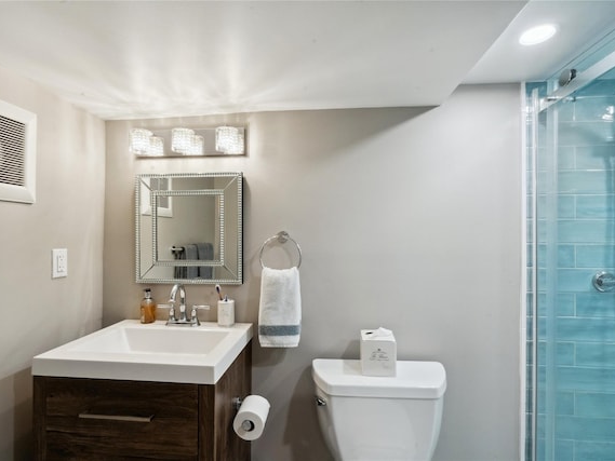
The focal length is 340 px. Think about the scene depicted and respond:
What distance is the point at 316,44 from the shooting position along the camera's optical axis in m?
1.07

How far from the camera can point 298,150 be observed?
5.28ft

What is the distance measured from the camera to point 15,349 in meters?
1.21

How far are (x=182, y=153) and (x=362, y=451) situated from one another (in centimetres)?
153

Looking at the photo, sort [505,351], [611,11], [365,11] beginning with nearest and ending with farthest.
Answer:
[365,11], [611,11], [505,351]

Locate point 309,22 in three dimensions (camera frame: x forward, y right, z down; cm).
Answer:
(96, 1, -60)

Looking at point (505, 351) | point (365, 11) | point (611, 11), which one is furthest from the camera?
point (505, 351)

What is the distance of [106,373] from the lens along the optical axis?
110cm

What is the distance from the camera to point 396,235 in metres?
1.58

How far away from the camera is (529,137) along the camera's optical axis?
61.0 inches

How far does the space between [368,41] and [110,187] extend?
1.40 m

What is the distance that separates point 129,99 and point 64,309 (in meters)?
0.96

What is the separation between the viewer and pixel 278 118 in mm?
1616

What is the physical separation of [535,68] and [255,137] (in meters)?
1.25

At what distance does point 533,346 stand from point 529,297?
22 centimetres

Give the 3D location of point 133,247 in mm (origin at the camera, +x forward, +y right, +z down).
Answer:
(1674, -876, 87)

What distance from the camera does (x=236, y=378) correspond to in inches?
53.4

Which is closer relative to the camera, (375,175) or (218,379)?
(218,379)

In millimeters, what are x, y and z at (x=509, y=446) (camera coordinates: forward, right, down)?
(1534, 913, 977)

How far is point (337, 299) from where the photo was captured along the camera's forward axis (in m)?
1.59

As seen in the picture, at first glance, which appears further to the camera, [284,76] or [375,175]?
[375,175]

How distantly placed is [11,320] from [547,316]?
7.10 feet

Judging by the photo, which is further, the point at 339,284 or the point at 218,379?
the point at 339,284
